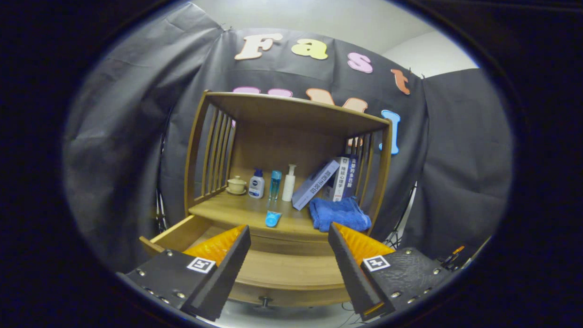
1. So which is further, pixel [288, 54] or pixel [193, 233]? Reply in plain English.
Comparing pixel [288, 54] with pixel [193, 233], the object at greater depth is pixel [288, 54].
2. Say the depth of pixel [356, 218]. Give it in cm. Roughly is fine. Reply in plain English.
Measured from the camera, pixel [356, 218] is 37 cm away.
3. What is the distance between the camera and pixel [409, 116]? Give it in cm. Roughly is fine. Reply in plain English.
The camera is separated from pixel [409, 116] by 75 cm.
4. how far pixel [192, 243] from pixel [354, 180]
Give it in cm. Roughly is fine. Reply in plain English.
As the crow flies, pixel [192, 243] to pixel [354, 180] is 61 cm.
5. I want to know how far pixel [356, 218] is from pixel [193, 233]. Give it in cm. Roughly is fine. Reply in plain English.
A string stretched from pixel [356, 218] to pixel [193, 233] would measure 47 cm.
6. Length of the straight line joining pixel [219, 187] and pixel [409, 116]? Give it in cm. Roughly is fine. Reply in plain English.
From pixel [219, 187] to pixel [409, 116] it is 119 cm.
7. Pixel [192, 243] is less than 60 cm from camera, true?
Yep.
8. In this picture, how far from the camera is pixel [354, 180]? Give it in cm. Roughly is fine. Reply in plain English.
In camera coordinates, pixel [354, 180] has a depth of 54 cm.
